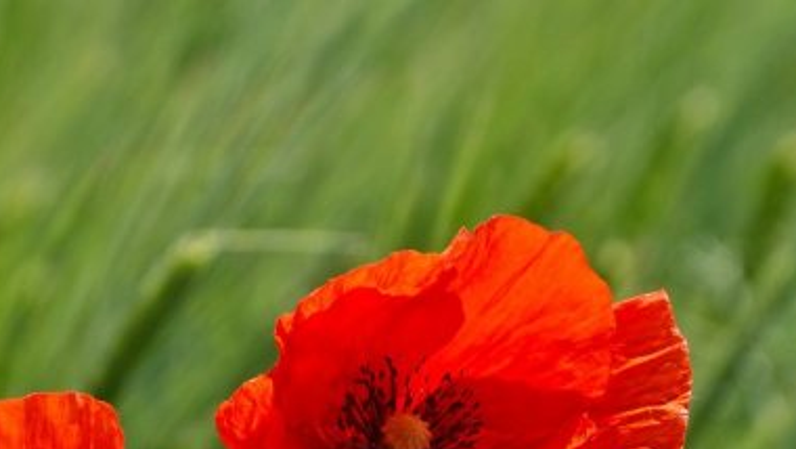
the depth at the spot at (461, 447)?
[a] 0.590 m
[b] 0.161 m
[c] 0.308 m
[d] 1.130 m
[a] 0.590 m
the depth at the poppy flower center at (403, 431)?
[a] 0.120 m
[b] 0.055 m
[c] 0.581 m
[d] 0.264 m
[c] 0.581 m
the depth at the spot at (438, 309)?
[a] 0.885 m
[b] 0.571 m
[b] 0.571 m
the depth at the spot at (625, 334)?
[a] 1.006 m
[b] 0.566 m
[b] 0.566 m
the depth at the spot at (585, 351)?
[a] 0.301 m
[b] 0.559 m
[b] 0.559 m
